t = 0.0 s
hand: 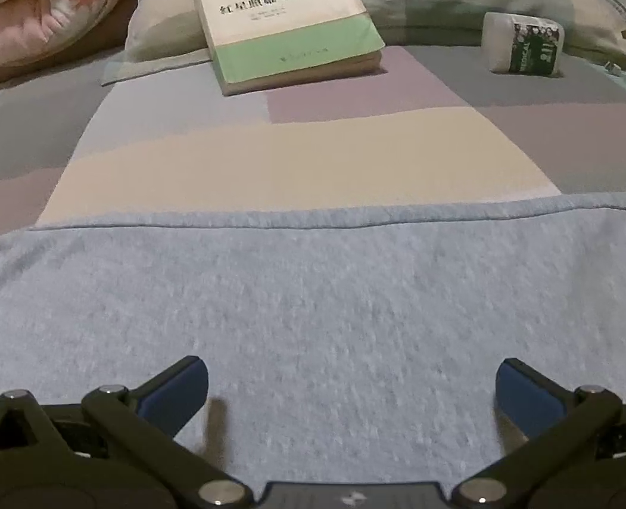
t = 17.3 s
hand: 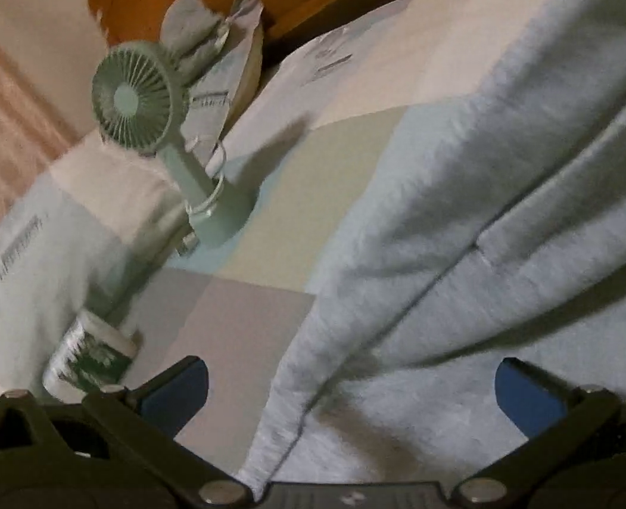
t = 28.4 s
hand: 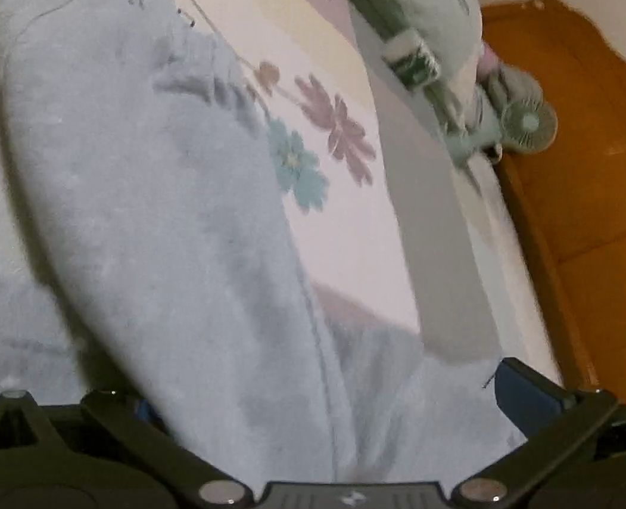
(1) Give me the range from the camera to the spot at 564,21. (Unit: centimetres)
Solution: 133 centimeters
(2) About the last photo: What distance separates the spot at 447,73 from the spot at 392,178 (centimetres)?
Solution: 43 centimeters
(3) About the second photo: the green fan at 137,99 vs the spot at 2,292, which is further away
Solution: the spot at 2,292
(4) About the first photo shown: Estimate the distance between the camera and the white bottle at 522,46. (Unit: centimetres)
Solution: 39 centimeters
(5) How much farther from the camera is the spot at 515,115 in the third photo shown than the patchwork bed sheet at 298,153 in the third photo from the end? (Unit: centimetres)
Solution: 39 centimeters
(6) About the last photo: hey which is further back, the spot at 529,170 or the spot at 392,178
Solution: the spot at 529,170
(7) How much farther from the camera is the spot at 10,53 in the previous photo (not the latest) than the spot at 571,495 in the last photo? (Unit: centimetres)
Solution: 170 centimeters
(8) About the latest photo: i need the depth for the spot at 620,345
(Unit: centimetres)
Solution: 81 centimeters
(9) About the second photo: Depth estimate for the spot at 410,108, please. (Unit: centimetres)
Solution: 31 centimeters
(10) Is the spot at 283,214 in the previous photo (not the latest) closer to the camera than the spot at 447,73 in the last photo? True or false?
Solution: true
